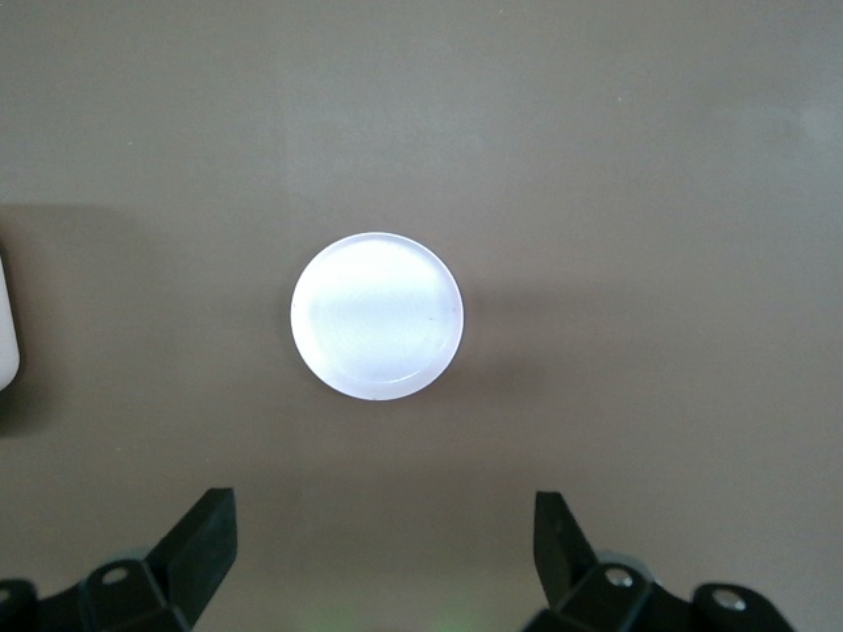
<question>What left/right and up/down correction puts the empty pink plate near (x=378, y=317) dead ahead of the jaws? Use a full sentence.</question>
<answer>To line the gripper up with the empty pink plate, it should move 1.4 inches left and 0.5 inches up.</answer>
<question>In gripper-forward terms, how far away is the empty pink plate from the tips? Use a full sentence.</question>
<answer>In the gripper's forward direction, the gap from the tips to the empty pink plate measures 15.9 inches.</answer>
